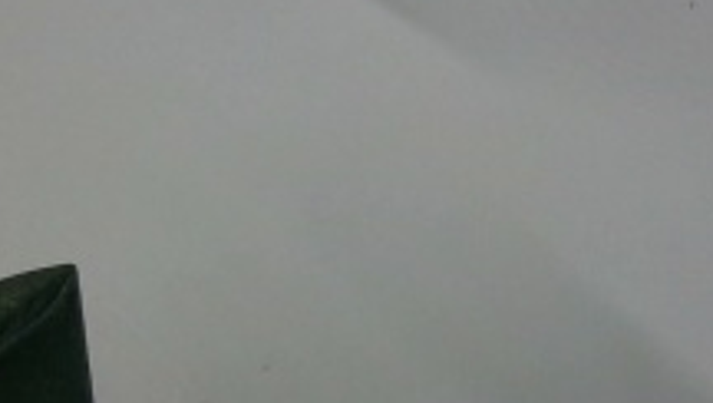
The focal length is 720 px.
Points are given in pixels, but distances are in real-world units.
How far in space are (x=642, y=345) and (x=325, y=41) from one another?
140mm

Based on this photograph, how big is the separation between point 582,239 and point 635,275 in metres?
0.017

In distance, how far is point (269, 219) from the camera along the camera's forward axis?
20.3 centimetres

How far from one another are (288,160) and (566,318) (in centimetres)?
9.2

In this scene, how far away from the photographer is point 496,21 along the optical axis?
25.1 cm

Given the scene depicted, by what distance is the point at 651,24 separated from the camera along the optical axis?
249 millimetres

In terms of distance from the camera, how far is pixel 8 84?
0.234m

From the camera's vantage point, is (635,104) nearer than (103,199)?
No

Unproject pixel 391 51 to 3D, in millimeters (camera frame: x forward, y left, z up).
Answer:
(242, -12, 50)

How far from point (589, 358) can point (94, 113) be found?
0.163 metres

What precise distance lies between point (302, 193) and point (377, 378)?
2.39 inches

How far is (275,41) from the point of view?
0.245 metres

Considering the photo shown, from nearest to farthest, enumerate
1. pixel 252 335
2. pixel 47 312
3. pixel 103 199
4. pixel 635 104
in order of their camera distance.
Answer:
pixel 47 312
pixel 252 335
pixel 103 199
pixel 635 104

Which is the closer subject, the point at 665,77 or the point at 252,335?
the point at 252,335

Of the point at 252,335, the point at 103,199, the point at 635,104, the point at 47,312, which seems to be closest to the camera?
the point at 47,312

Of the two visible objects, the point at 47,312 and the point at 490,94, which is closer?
the point at 47,312

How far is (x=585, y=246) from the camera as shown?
0.648ft

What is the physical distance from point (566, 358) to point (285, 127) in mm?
107

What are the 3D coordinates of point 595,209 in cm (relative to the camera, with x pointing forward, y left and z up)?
(20.4, -6.9, -0.3)

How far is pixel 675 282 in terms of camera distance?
0.622ft

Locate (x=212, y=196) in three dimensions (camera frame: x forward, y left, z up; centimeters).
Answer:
(20.8, 4.1, 0.1)

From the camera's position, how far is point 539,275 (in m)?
0.192

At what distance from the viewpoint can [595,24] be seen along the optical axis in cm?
25.0
